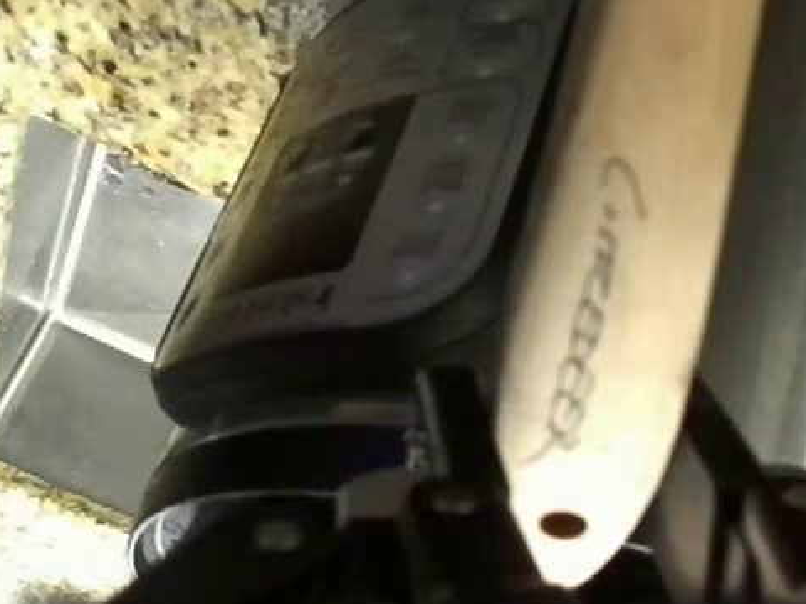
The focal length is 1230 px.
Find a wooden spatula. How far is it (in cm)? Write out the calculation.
Position in the image: (618, 260)
Opposite edges: (553, 129), (732, 166)
Span in the image = √((732 − 553)² + (166 − 129)²) = 183 px
Actual span ≈ 2.2 cm
Distance = focal length × actual span ÷ span in the image = 1230 × 2.2 ÷ 183 = 14.8 cm
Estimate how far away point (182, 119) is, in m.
0.476
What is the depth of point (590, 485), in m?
0.150
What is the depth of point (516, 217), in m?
0.231
